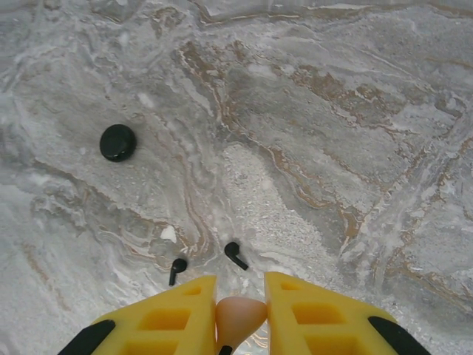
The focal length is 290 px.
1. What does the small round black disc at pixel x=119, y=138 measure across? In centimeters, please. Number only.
4.7
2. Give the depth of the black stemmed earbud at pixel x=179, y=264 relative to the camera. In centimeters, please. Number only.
31.6
